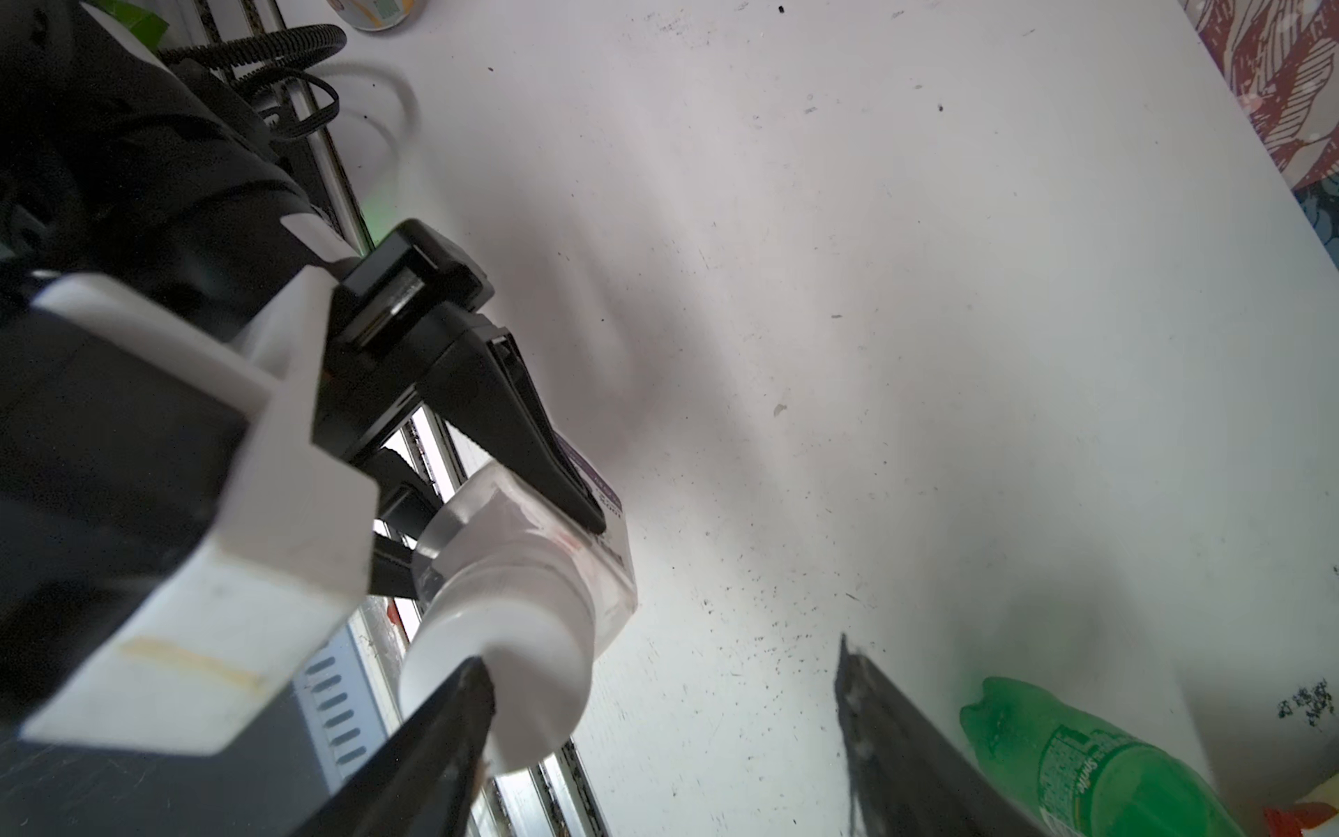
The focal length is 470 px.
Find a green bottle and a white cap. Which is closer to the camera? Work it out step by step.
Green bottle: pixel (1099, 782), depth ~ 23.0 cm
White cap: pixel (509, 614), depth ~ 9.6 cm
Depths: 9.6 < 23.0
Closer to the camera: white cap
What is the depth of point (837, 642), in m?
0.322
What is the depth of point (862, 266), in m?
0.358
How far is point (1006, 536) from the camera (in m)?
0.342
